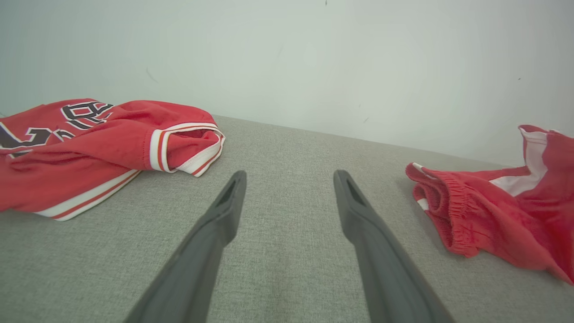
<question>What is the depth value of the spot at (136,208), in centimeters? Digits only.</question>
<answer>20.9</answer>
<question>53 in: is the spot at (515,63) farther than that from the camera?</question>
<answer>no</answer>
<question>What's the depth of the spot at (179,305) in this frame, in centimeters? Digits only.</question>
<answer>5.4</answer>
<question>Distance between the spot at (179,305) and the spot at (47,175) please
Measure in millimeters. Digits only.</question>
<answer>219</answer>
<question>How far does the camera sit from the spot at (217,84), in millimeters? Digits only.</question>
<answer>566</answer>
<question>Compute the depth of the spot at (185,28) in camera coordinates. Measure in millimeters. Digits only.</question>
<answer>500</answer>
